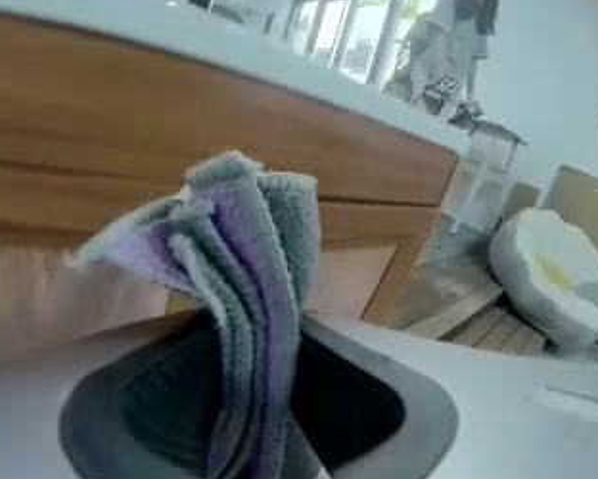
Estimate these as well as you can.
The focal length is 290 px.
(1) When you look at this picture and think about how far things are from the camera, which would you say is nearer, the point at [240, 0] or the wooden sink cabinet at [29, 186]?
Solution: wooden sink cabinet at [29, 186]
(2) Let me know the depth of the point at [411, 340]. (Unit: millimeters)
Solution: 84
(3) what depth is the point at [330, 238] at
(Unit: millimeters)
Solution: 281
